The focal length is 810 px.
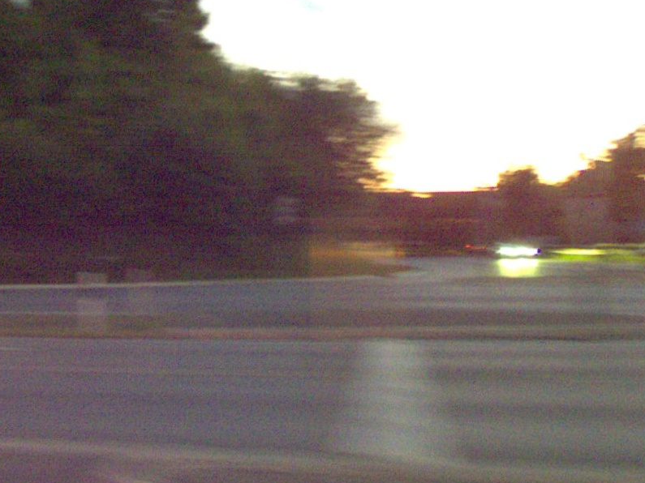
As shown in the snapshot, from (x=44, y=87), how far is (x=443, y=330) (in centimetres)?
3027

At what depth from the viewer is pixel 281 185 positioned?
39.8m

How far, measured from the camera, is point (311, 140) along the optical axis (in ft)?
159

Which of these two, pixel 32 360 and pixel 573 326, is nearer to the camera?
pixel 32 360

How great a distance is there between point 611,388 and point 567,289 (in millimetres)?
16950

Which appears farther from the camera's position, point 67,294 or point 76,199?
point 76,199

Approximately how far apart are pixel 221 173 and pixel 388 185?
1572 cm

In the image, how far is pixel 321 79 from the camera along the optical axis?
49.5 meters

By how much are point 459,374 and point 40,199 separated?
26.6 meters

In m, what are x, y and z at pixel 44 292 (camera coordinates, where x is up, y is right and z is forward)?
(-1.72, -9.49, 26.64)

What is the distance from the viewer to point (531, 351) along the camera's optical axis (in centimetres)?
1204

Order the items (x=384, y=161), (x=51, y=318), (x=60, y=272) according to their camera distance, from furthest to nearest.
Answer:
1. (x=384, y=161)
2. (x=60, y=272)
3. (x=51, y=318)

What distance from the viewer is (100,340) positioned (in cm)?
1351

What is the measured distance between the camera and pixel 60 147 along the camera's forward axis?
1294 inches

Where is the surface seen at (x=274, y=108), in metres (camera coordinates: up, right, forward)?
(8.82, -3.37, 55.18)

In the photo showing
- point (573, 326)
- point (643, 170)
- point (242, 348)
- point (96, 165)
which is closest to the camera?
point (242, 348)

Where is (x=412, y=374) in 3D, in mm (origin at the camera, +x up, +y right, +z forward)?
(-1479, 997, 9524)

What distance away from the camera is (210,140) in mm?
35809

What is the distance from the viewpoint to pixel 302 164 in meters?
41.6

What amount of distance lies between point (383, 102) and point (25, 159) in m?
23.9

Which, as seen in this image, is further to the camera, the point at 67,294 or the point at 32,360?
the point at 67,294

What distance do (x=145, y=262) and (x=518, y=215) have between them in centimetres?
5528

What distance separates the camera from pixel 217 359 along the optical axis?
11.0 m
